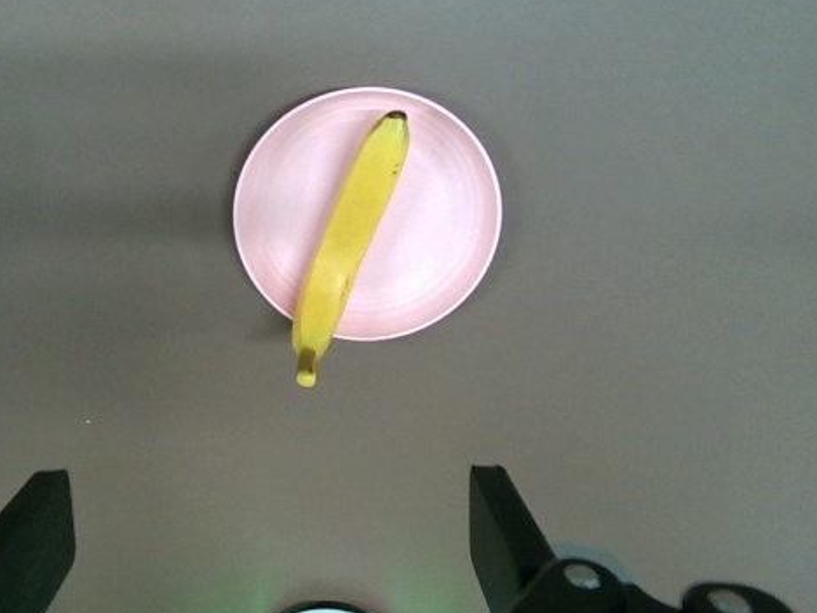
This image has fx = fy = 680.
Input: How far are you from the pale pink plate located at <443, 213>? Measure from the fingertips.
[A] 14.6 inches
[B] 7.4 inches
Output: A
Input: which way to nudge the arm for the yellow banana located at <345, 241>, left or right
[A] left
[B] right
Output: B
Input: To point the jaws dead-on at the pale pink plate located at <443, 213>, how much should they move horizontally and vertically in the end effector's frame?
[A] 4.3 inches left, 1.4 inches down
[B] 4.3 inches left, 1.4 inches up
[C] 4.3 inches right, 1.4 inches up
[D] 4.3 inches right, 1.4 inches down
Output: C
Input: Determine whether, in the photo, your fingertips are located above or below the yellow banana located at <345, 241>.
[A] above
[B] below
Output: B
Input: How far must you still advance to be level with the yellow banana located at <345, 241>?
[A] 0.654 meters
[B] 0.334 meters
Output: B
